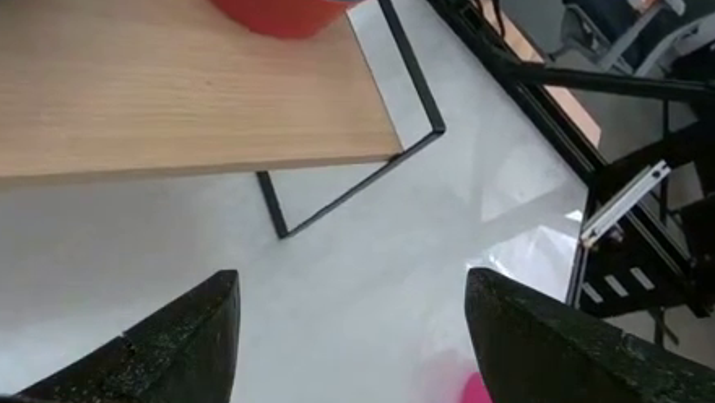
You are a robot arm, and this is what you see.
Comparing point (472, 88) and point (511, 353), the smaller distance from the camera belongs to point (511, 353).
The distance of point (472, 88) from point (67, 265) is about 0.577 m.
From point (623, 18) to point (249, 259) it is 2.580 m.
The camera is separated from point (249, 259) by 0.401 m.
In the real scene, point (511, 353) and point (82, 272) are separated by 0.302 m, point to point.
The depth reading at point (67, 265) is 0.312 m.
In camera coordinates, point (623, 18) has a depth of 2.476 m.
